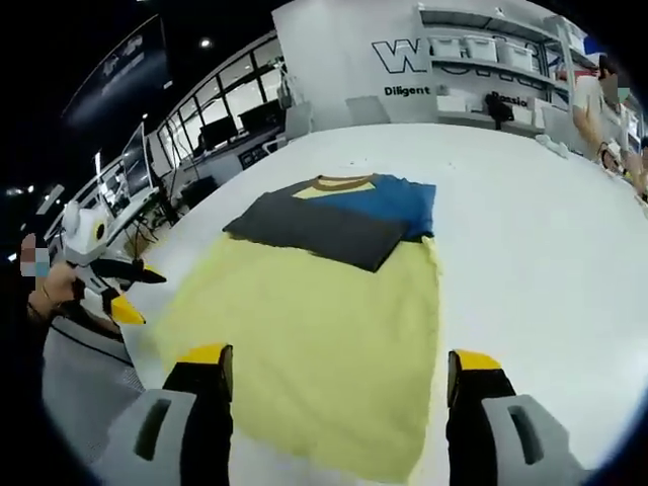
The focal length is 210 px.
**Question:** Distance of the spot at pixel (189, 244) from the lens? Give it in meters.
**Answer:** Around 0.385 m.

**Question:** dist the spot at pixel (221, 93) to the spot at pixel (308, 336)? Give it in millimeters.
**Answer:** Around 4692 mm.

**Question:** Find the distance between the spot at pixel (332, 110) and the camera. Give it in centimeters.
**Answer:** Around 215.5 cm.

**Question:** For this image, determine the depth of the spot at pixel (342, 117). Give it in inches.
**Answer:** Around 87.0 in.

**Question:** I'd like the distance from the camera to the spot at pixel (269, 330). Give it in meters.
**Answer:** Around 0.191 m.

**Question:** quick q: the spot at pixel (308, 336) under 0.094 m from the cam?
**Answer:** No.

